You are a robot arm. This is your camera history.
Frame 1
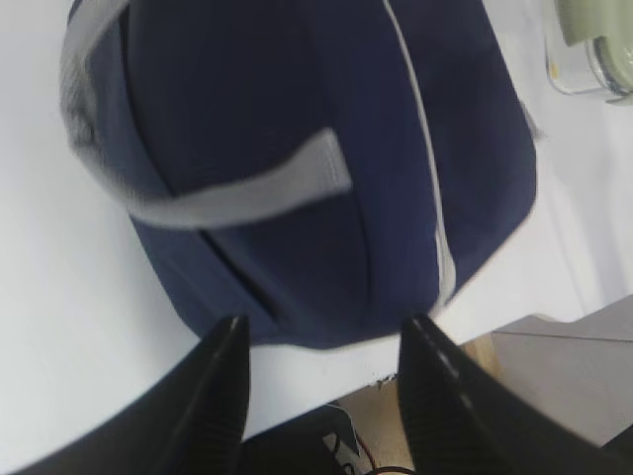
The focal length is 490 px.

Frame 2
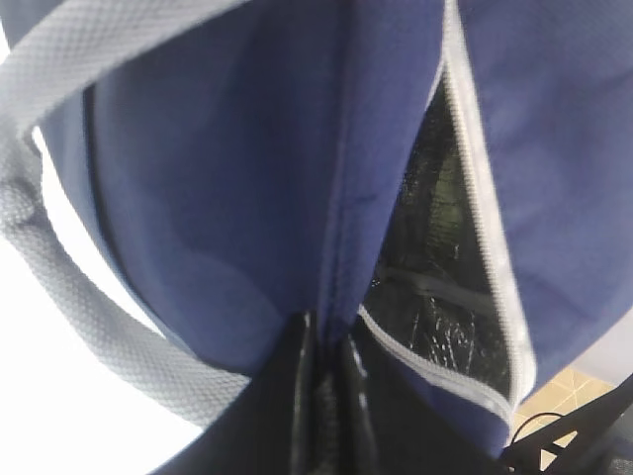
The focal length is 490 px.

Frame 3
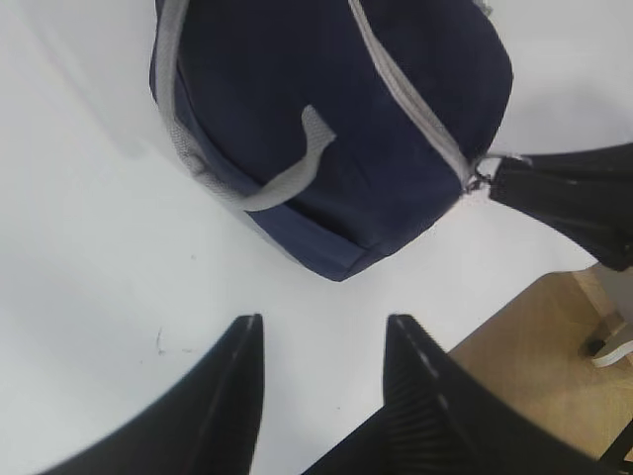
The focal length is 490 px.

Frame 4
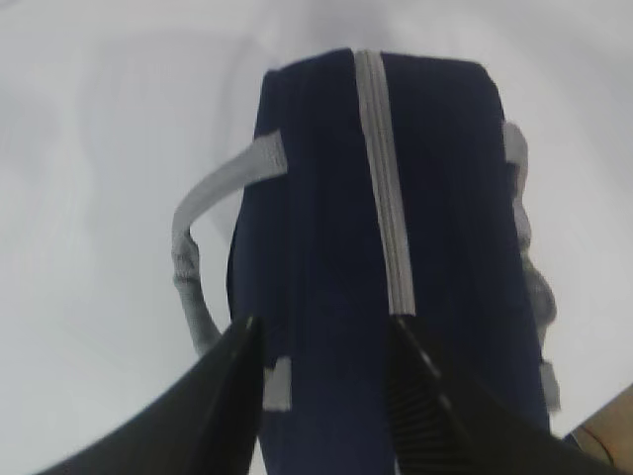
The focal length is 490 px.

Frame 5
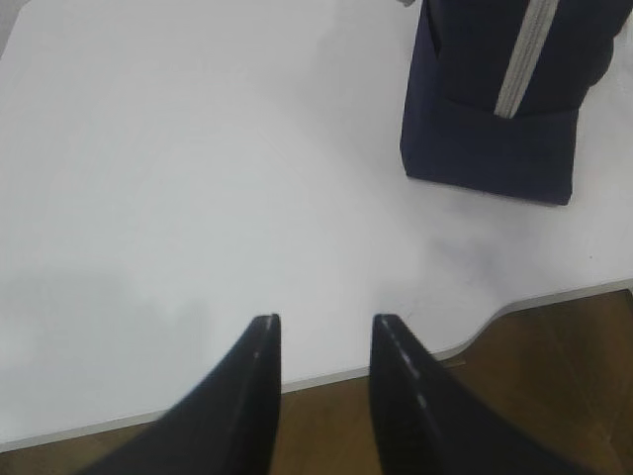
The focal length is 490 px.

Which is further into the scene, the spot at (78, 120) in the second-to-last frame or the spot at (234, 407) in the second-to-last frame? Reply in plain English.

The spot at (78, 120) in the second-to-last frame is further away.

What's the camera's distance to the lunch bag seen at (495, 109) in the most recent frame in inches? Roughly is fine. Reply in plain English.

Roughly 13 inches from the viewpoint.

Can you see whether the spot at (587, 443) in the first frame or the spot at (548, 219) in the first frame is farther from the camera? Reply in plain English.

The spot at (548, 219) in the first frame is deeper.

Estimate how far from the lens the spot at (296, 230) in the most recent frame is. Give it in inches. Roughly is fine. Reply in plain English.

17 inches or so.

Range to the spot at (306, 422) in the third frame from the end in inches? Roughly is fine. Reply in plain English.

Its depth is about 16 inches.

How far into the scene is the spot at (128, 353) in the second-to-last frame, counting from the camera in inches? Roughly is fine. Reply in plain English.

15 inches from the camera.

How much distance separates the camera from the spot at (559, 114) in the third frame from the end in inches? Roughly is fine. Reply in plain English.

Its depth is about 20 inches.

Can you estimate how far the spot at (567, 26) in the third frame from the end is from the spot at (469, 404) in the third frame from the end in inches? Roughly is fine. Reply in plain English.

Roughly 22 inches in a straight line.

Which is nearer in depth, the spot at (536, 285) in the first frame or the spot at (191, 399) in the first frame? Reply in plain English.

The spot at (191, 399) in the first frame is closest.

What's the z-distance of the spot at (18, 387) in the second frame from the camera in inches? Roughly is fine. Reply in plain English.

The depth is 10 inches.

